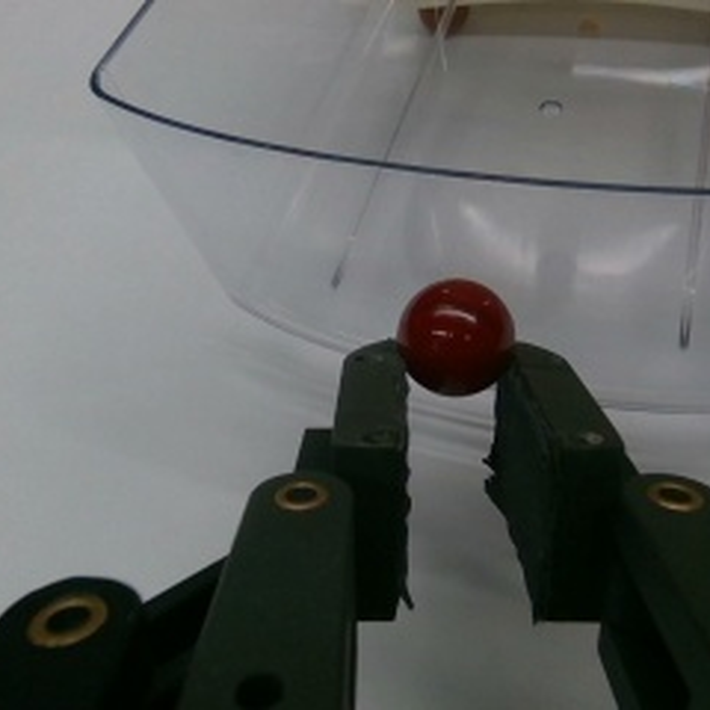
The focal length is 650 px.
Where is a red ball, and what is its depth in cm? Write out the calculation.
Pixel: (454, 335)
Endpoints: (397, 337), (513, 337)
Apparent span = 513 - 397 = 116 px
Real span ≈ 1.7 cm
Depth = focal length × real span / apparent span = 650 × 1.7 / 116 = 9.5 cm
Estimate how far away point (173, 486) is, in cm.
14.3
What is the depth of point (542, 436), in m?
0.078
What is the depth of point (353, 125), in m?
0.200
